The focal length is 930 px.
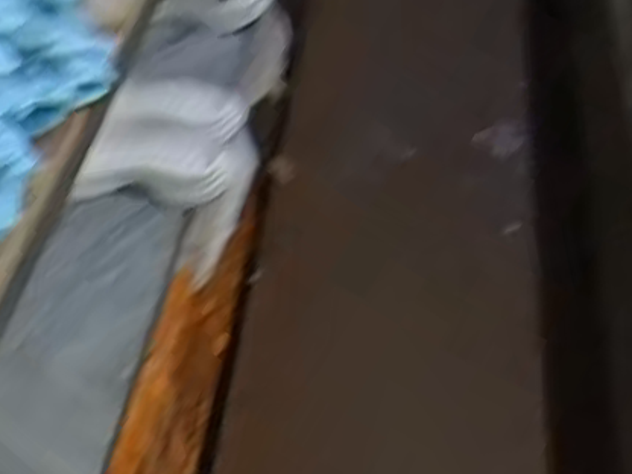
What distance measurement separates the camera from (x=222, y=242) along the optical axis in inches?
69.76

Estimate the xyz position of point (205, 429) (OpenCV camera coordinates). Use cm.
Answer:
(-21.0, 36.7, 175.5)

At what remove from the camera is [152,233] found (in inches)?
45.72

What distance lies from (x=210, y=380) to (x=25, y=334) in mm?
830

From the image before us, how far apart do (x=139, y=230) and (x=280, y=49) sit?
1308mm

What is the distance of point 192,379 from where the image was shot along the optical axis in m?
1.69

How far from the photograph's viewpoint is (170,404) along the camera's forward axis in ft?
5.32

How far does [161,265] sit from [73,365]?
0.699ft

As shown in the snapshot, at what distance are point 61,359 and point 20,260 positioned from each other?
0.42 meters

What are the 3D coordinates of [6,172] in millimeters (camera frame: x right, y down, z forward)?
(-189, -40, 556)

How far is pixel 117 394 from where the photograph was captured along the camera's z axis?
3.272ft

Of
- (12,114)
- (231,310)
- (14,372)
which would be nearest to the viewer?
(12,114)

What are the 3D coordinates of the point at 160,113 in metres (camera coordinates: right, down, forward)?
(-0.212, -0.168, 1.259)

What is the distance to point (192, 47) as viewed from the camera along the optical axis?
1.60 meters

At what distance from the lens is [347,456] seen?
153.4cm

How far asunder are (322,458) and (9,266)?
1050 mm

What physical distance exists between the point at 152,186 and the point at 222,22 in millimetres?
437

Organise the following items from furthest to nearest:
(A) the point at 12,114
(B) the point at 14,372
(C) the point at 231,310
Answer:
(C) the point at 231,310 > (B) the point at 14,372 > (A) the point at 12,114

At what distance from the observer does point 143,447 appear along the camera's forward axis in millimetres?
1520

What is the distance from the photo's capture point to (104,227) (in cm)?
109.1

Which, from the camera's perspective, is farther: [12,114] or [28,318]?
[28,318]
